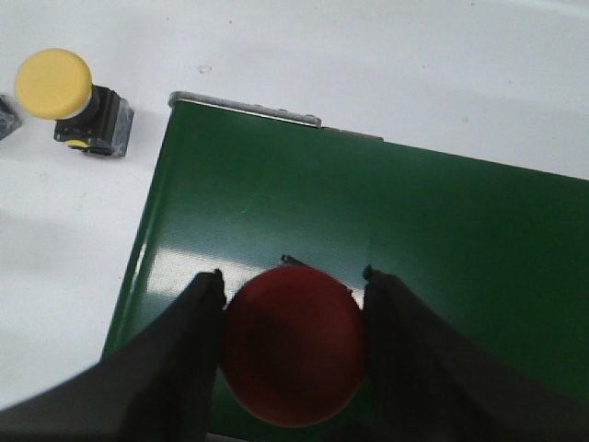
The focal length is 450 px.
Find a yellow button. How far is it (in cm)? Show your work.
Pixel: (53, 78)
Opposite edges: (15, 84), (91, 84)
Size in pixels = 91 - 15 = 76 px
True size ≈ 3.7 cm
Depth = focal length · true size / size in pixels = 450 · 3.7 / 76 = 21.9 cm
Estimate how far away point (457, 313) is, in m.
0.212
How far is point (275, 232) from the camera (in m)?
0.219
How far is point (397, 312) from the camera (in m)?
0.100
